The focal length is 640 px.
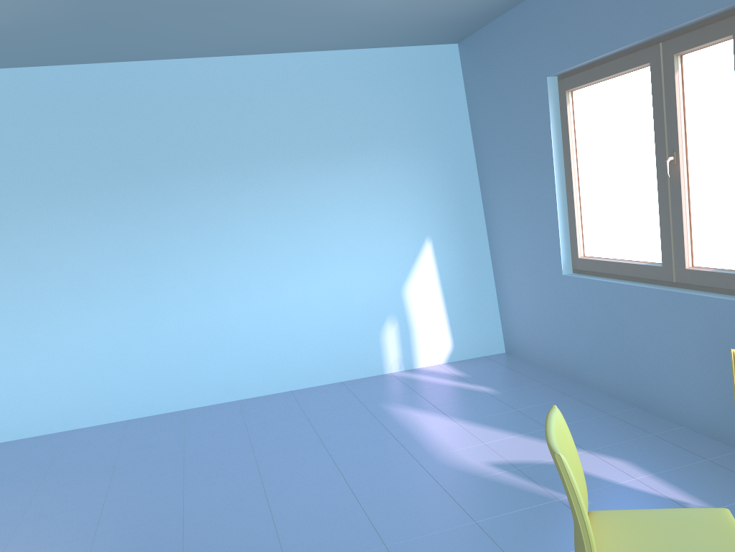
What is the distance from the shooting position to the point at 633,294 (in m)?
3.52

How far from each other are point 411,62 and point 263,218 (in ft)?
5.65

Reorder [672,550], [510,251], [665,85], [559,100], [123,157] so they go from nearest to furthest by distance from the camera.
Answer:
[672,550] < [665,85] < [559,100] < [123,157] < [510,251]

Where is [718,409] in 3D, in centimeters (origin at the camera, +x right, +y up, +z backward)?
(168, -64, -305)

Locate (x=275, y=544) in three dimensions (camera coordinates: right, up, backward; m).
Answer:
(-0.38, -1.10, -2.62)

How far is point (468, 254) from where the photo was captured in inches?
200

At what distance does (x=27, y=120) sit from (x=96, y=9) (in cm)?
134

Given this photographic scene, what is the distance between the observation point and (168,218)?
4513 millimetres

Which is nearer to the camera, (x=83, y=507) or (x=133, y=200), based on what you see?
(x=83, y=507)

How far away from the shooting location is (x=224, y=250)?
460 centimetres

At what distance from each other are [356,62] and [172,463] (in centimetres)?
319

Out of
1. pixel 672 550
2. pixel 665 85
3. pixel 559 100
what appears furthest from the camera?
pixel 559 100

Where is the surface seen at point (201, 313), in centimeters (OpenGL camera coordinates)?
(-119, -27, -457)

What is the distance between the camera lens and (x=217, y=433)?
4.04 m

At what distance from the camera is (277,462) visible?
346 cm

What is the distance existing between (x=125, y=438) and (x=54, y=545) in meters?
1.33

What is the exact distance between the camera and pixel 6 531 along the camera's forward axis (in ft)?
9.91

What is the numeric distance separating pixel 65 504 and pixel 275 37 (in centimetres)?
311

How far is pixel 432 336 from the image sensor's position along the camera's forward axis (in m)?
4.98

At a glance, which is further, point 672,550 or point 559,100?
point 559,100

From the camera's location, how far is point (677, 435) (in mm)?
3208

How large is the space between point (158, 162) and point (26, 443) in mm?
2101

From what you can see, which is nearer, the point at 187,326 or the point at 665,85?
the point at 665,85
